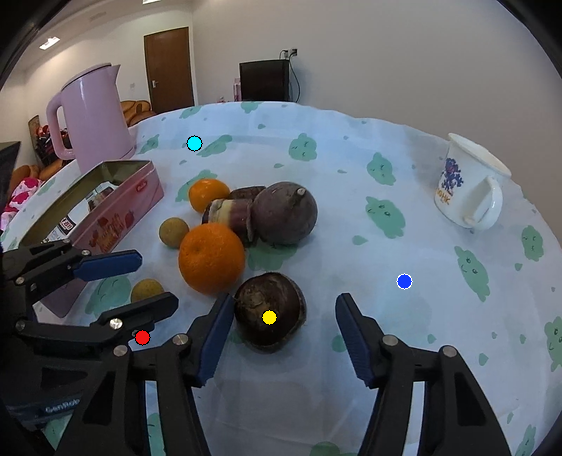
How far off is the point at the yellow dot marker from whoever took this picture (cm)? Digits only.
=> 10.7
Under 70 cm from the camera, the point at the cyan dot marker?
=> yes
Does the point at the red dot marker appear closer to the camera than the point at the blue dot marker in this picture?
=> yes
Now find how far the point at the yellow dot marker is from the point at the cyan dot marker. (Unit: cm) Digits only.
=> 35.8
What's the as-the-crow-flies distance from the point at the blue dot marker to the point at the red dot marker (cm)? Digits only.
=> 20.1
